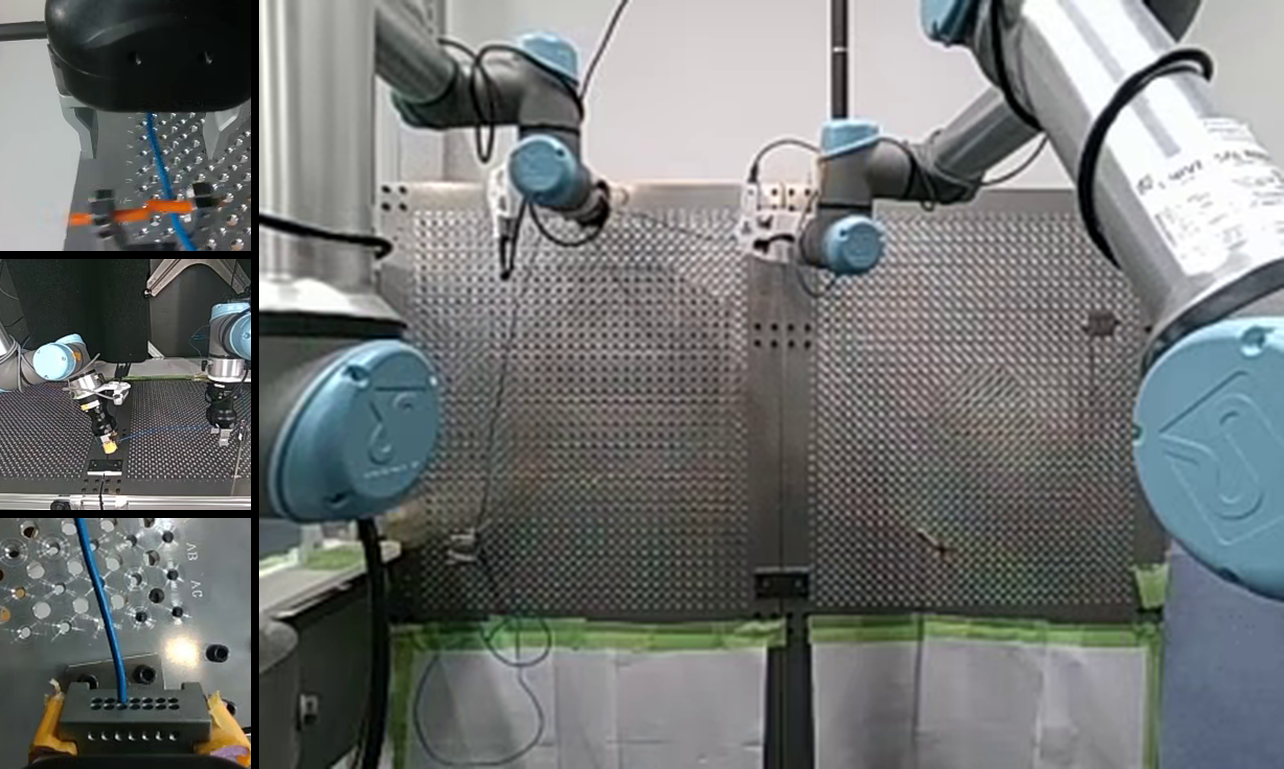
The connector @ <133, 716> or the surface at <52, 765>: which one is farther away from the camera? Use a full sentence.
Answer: Measured from the camera, the farther of the connector @ <133, 716> and the surface at <52, 765> is the connector @ <133, 716>.
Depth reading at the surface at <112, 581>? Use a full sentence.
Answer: From where the picture was taken, the surface at <112, 581> is about 22.0 centimetres away.
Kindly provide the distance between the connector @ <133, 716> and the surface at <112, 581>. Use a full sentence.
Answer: The connector @ <133, 716> and the surface at <112, 581> sit about 11.8 centimetres from each other.
